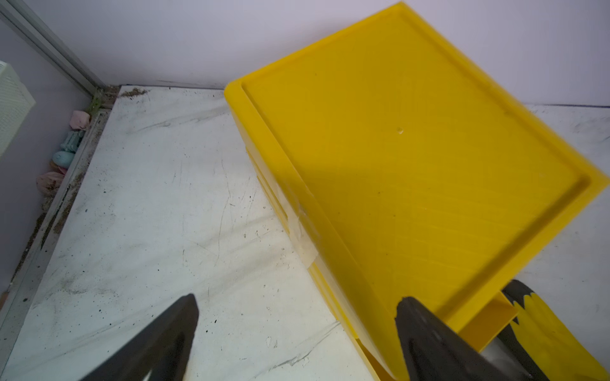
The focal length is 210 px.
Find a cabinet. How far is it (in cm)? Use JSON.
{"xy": [412, 149], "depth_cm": 14.8}
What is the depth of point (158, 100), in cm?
43.8
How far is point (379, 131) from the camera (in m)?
0.152
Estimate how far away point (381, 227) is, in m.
0.130
